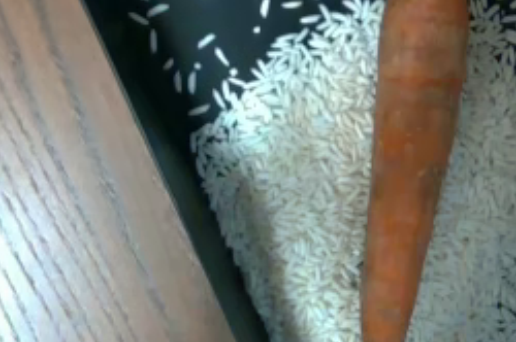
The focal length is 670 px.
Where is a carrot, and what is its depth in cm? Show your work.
Position in the image: (426, 19)
Edge pixels: (372, 168), (444, 173)
Span in pixels = sqrt((444 - 372)^2 + (173 - 168)^2) = 72 px
Real span: about 2.3 cm
Depth = focal length * real span / span in pixels = 670 * 2.3 / 72 = 21.4 cm
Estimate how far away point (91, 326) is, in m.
0.227
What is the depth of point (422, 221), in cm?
21.5
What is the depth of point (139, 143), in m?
0.221
